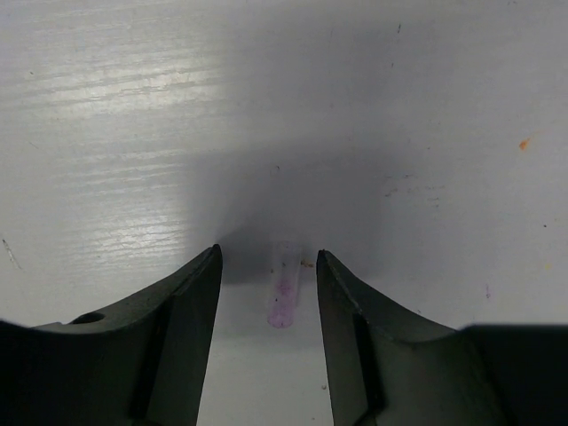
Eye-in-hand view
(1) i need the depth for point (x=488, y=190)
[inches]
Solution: About 6.0 in.
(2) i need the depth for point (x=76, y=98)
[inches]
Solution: About 4.9 in.
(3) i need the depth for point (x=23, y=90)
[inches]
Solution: About 4.8 in.
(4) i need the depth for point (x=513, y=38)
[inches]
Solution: About 5.2 in.
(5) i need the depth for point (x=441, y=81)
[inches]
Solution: About 5.3 in.
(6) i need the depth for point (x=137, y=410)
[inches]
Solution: About 2.8 in.
